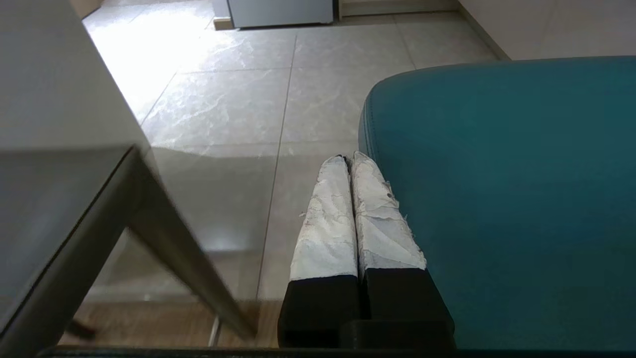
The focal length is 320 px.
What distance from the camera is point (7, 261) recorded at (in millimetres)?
219

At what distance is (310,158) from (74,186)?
87.3cm

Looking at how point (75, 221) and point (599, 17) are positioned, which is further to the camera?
point (599, 17)

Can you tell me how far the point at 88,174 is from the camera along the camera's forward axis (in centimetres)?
28.7

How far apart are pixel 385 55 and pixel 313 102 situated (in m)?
0.533

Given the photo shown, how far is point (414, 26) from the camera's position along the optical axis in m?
1.817

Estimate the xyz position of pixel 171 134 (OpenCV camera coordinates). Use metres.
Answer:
(-0.583, -0.191, 1.273)

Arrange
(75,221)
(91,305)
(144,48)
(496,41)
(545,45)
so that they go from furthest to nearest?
(144,48)
(496,41)
(545,45)
(91,305)
(75,221)

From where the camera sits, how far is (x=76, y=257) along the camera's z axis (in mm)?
251

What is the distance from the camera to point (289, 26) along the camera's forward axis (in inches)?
77.09

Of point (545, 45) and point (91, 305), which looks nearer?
point (91, 305)

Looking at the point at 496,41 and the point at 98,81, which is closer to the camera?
the point at 98,81

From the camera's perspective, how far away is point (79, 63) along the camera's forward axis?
887 mm

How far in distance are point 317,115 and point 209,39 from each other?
106.8 centimetres

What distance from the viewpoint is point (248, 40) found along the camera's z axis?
1.865 m

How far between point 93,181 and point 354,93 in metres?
1.227

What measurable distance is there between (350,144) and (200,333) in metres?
0.749

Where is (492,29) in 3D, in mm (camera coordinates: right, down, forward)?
(809, -711, 1468)

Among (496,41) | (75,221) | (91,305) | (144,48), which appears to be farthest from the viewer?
(144,48)

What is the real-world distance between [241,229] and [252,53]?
3.836ft

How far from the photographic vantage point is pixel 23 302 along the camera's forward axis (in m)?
0.212

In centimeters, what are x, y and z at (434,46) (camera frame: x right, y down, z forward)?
(59.5, -69.5, 163.2)

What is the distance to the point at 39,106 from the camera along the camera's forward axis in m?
0.765
